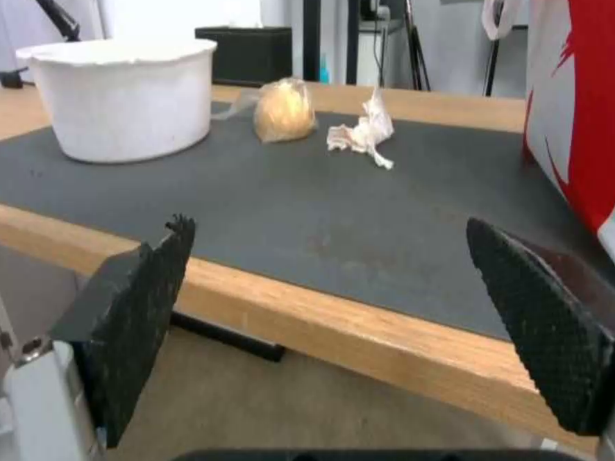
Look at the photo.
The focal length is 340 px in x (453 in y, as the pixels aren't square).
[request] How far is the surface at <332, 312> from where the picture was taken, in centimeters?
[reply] 22.2 centimeters
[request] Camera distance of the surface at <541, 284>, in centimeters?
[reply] 8.9 centimeters
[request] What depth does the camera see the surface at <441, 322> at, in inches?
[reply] 8.4 inches
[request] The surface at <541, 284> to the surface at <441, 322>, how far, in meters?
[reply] 0.130 meters
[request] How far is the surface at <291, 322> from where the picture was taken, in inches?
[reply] 8.8 inches
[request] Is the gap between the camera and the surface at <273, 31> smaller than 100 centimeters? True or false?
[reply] True
